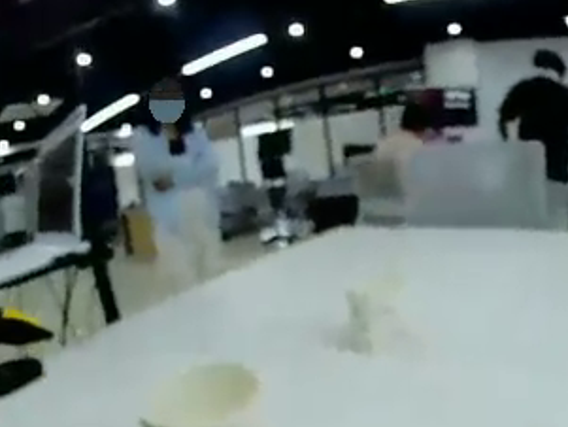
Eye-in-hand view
Operator: Can you tell how far the point at (33,267) is from the camera in mm? Roughly is fine. Digits only.
Robot: 566
Operator: How far is the point at (433,276) from me, looking through this camera in mm? Roughly is fine. Digits only.
Robot: 689
Operator: The point at (246,110) or the point at (393,203), farther from camera?
Robot: point at (246,110)
Operator: distance camera the point at (34,36)
I need it in mm. Roughly is fine. Digits only.
Robot: 604
Operator: At what distance from the camera does the point at (414,359) appear in mm? Roughly is fine. Digits only.
Robot: 404
Operator: How far back from the lens is the point at (438,61) in mm? Roughly is fine. Digits only.
Robot: 4865
Operator: Find the distance between the point at (438,61) and the point at (393,203). I need it in mm. Roughly is fine. Digits only.
Robot: 3520
